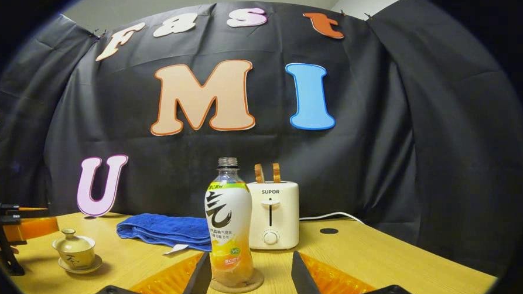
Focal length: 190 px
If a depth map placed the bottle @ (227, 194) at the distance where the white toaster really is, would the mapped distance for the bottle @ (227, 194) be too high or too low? too high
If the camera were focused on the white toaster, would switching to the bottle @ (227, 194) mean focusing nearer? yes
